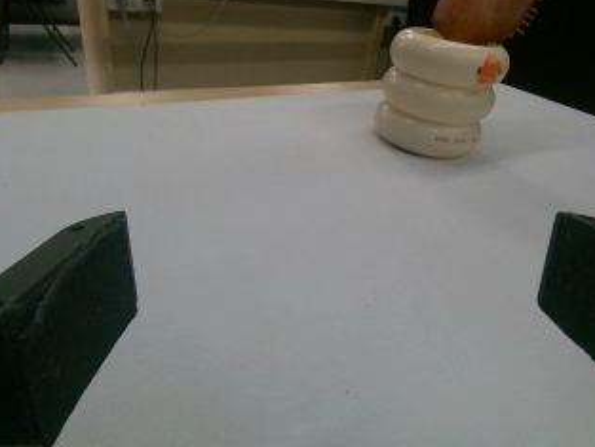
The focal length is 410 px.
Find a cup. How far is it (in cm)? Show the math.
Pixel: (441, 94)
Opposite edges: (424, 154), (453, 40)
Size in the image = sqrt((453 - 424)^2 + (154 - 40)^2) = 118 px
Real size ≈ 9.6 cm
Depth = focal length * real size / size in the image = 410 * 9.6 / 118 = 33.4 cm
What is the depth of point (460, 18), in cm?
35.9
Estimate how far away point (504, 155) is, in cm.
41.7
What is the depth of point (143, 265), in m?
0.214
